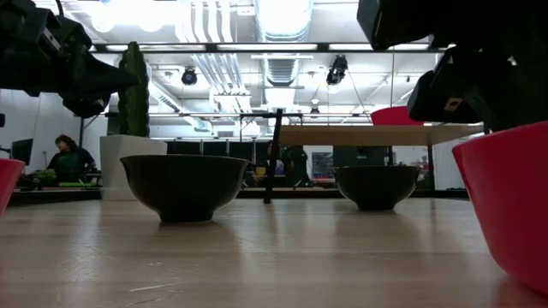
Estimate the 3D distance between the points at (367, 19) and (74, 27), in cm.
41.1
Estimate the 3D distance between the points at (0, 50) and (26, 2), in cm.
8.3
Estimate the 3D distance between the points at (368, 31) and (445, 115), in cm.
10.7
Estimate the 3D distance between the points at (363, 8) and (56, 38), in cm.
41.2
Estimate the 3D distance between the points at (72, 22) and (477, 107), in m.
0.493
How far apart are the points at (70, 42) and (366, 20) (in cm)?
41.8
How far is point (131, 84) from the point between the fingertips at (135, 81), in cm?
0.8
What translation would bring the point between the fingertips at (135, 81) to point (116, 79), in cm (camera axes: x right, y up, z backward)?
-1.9, -0.1, 1.5
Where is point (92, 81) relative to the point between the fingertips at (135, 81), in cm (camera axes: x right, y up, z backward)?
-4.4, -0.8, 3.1
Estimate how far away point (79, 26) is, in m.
0.404
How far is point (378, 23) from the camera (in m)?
0.184
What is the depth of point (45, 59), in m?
0.320
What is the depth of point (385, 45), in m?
0.200
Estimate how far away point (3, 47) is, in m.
0.366
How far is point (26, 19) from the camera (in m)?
0.310
